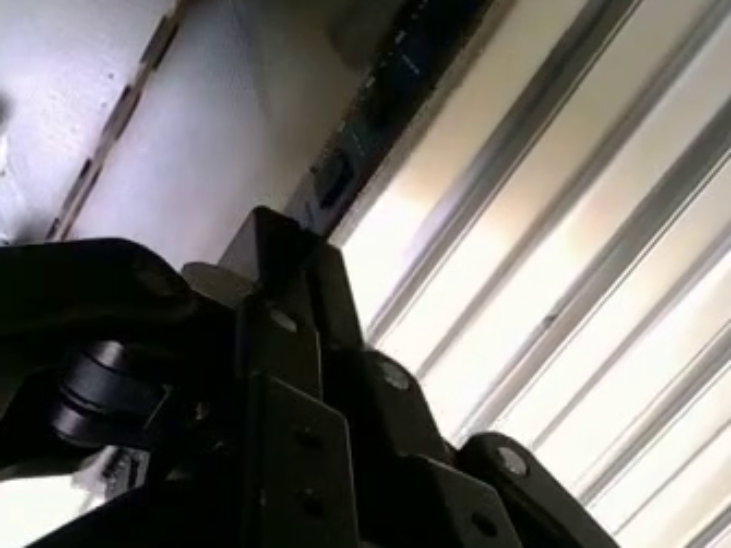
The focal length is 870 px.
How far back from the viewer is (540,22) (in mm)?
184

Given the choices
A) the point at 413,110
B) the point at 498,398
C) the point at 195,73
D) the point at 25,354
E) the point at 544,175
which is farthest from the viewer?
the point at 498,398

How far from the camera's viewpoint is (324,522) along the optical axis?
0.079 metres

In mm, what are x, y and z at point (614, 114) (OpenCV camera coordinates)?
(53, -34, 195)

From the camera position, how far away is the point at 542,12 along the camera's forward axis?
0.601ft

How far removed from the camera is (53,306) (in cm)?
9.3

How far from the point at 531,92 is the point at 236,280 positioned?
91 millimetres

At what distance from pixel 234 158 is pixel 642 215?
95 millimetres

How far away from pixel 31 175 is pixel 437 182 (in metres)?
0.089

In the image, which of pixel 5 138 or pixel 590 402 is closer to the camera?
pixel 5 138

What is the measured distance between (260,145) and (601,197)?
79 mm

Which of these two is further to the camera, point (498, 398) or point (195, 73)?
point (498, 398)

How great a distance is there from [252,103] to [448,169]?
0.154 ft

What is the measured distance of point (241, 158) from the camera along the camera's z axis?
0.594 feet

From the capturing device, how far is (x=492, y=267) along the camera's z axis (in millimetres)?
208

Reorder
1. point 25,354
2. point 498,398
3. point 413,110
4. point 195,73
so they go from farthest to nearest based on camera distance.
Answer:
point 498,398 > point 195,73 > point 413,110 > point 25,354

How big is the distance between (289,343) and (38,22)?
9.5cm

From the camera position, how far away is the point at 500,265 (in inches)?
8.20

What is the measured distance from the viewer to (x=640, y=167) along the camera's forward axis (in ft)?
0.661

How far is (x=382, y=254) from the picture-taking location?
0.667ft

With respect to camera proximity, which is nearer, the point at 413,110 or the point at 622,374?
the point at 413,110

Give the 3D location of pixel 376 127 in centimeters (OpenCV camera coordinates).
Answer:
(0.2, -2.5, 14.9)

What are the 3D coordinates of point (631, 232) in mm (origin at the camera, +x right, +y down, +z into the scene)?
(61, -9, 209)
